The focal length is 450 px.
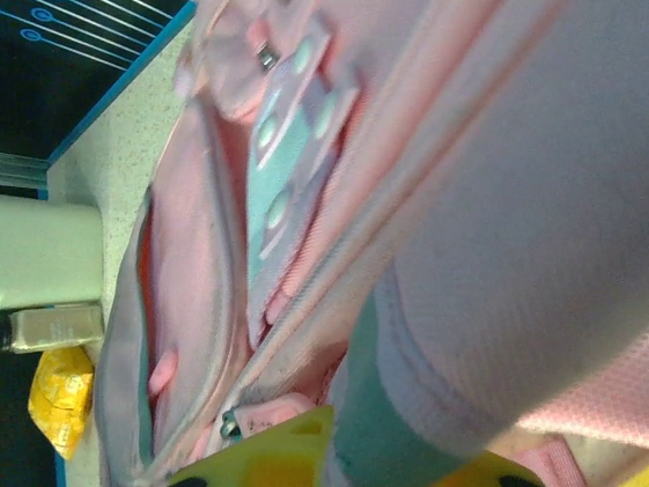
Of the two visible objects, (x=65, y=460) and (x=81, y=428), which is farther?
(x=65, y=460)

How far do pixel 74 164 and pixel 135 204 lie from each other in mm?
201

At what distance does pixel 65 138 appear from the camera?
683mm

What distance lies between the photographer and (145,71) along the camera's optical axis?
0.492 metres

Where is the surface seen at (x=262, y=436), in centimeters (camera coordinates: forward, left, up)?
(7.5, 1.0, -3.3)

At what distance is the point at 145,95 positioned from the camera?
49.0 centimetres

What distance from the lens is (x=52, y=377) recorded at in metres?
0.530

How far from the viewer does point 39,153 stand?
724mm

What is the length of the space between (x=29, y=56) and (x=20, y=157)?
26.5cm

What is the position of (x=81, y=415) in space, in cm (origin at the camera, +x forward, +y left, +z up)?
(54.4, 29.1, -20.7)

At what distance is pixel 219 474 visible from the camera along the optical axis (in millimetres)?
64

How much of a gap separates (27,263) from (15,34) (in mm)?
235

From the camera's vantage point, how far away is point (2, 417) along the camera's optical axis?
2.145ft

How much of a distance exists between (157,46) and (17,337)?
1.117ft

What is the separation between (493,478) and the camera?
6.1 cm

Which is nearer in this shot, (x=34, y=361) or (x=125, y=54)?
(x=125, y=54)

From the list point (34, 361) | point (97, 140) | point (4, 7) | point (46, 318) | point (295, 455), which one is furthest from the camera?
point (34, 361)

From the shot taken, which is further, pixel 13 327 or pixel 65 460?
pixel 65 460

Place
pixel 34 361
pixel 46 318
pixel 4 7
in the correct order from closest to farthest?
pixel 4 7 < pixel 46 318 < pixel 34 361

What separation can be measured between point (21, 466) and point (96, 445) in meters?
0.201

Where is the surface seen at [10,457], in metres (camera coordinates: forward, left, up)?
(0.649, 0.447, -0.306)

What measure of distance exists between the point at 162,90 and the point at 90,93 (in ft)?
0.614

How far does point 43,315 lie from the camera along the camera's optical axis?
50.0 cm
